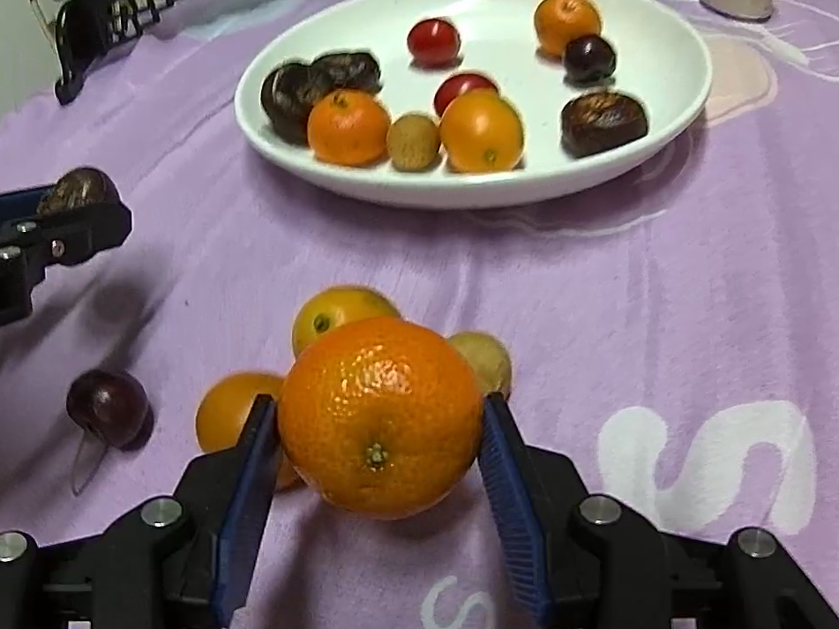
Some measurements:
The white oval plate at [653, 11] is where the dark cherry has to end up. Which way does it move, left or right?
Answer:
right
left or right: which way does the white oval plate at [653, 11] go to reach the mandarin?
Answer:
left
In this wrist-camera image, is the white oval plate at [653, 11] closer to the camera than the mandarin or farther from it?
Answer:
farther
